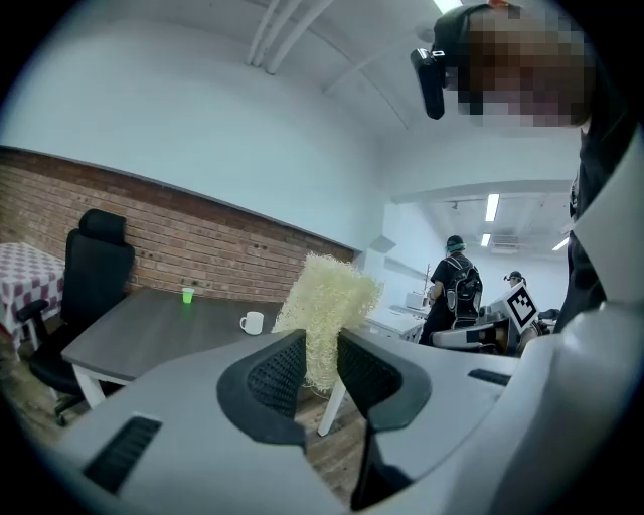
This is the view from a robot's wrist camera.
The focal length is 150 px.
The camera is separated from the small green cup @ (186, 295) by 74.5 centimetres.
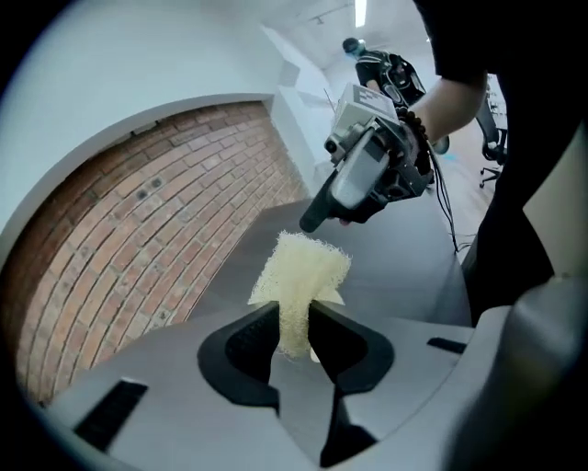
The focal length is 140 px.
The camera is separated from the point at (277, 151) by 106.6 centimetres.
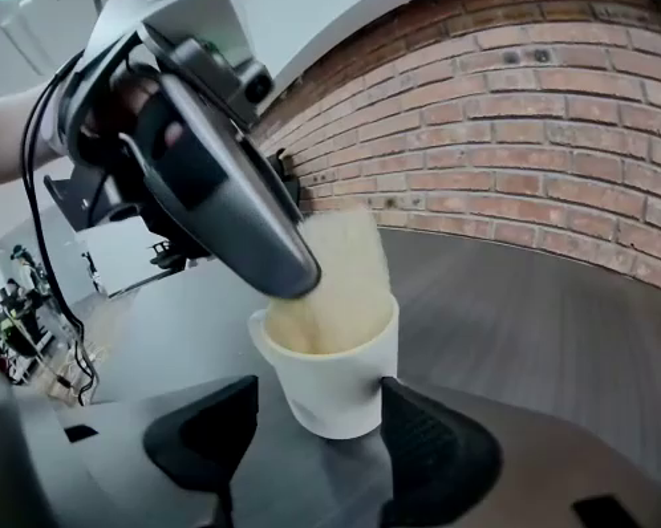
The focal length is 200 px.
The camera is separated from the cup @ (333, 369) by 10.7 centimetres.
